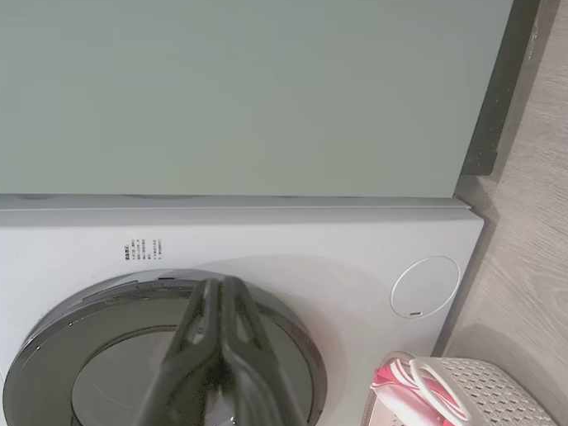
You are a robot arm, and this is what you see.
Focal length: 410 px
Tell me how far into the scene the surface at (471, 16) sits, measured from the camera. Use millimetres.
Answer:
around 538 mm
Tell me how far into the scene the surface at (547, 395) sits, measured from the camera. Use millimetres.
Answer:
around 564 mm
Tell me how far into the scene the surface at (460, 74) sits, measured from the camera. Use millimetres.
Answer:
around 562 mm
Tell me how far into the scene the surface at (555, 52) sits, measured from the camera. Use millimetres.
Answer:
around 598 mm
